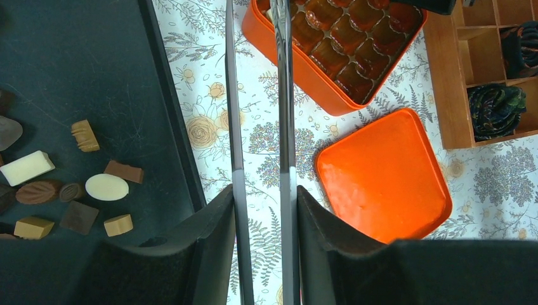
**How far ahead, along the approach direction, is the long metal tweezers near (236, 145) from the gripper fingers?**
about 0.007 m

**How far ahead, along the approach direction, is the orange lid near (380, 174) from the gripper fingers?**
about 0.150 m

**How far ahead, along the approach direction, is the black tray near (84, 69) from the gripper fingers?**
about 0.178 m

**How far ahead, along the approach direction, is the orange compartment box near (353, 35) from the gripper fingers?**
about 0.257 m

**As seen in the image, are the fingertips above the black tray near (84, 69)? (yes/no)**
no

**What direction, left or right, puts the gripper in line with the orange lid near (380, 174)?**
right

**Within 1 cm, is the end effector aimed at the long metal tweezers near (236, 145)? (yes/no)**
no

